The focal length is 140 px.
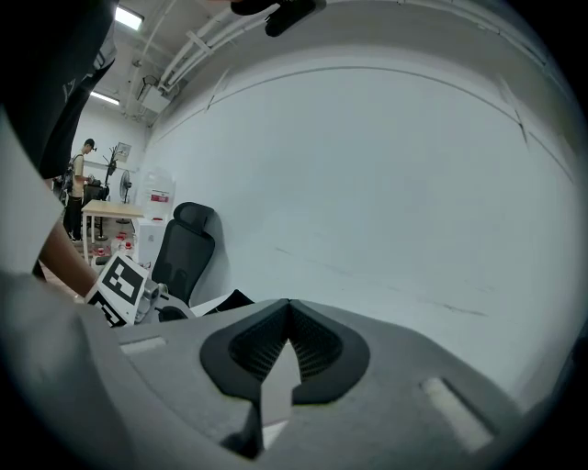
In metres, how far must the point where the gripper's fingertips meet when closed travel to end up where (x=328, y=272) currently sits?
0.441

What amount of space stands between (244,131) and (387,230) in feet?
3.312

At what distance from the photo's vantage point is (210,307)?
0.508 meters

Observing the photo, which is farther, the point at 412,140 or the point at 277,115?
the point at 277,115

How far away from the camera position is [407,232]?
1.357 ft

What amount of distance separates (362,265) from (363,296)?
11.3 cm

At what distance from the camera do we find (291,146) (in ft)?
2.046

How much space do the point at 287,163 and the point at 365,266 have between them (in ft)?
1.857

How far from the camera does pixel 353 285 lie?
1.570ft

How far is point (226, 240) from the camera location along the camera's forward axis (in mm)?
728

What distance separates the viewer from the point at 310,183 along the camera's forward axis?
0.570 meters

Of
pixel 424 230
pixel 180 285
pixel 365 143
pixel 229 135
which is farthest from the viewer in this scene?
pixel 229 135

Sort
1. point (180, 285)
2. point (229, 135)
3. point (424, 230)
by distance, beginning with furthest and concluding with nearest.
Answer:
point (229, 135), point (180, 285), point (424, 230)

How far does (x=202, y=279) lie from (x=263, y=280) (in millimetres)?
490

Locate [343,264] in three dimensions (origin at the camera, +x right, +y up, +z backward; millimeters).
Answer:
(175, -105, -499)

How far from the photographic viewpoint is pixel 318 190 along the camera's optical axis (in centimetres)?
55.6

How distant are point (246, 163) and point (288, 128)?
1.000 ft

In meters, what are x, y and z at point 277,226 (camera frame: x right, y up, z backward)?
(-0.085, 0.046, -0.618)

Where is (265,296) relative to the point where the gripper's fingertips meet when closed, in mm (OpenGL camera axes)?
(-133, -224, -507)

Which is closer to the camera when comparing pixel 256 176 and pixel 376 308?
pixel 376 308

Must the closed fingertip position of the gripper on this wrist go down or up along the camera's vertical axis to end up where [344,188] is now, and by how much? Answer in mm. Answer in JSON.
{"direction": "up", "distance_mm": 241}

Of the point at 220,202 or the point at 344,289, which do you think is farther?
the point at 220,202

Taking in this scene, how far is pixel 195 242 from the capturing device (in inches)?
28.00

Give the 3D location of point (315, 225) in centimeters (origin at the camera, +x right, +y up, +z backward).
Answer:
(7.8, 4.5, -55.1)

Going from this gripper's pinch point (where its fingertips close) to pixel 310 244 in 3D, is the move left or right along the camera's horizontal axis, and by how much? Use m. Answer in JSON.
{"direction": "right", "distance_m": 0.063}

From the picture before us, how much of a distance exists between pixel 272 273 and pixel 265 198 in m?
0.352

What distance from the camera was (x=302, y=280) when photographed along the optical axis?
55.6 cm
